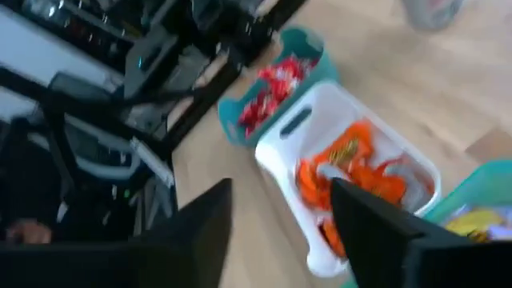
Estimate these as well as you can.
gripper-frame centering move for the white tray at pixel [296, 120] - right by 4 centimetres, down by 4 centimetres
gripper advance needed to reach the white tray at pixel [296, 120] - 25 centimetres
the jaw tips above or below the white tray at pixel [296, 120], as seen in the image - below
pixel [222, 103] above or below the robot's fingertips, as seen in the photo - above
